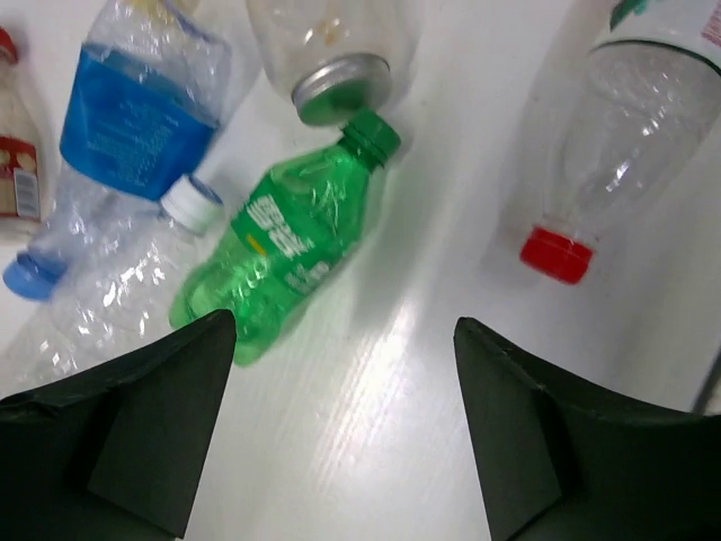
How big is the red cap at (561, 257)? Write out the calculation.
Real size: about 3.0 cm
Edges: (528, 241), (586, 270)
Apparent size = sqrt((586 - 528)^2 + (270 - 241)^2) = 65 px
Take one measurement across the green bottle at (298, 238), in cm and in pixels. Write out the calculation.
Real size: about 5.5 cm
Edges: (248, 201), (335, 266)
Apparent size = sqrt((335 - 248)^2 + (266 - 201)^2) = 109 px
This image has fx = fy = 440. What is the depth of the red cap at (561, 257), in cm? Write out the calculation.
Depth = focal length * real size / apparent size = 440 * 3.0 / 65 = 20.3 cm
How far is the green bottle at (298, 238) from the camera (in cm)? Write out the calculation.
Depth = focal length * real size / apparent size = 440 * 5.5 / 109 = 22.2 cm
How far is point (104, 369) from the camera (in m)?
0.094
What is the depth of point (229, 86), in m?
0.285
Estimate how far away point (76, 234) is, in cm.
31.5
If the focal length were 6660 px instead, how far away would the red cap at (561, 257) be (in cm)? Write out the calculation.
Depth = focal length * real size / apparent size = 6660 * 3.0 / 65 = 307.4 cm
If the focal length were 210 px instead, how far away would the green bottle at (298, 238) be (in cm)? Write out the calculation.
Depth = focal length * real size / apparent size = 210 * 5.5 / 109 = 10.6 cm
